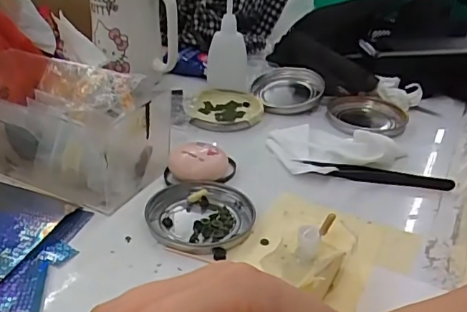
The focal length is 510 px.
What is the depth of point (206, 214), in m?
0.38
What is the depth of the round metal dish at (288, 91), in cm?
55.3
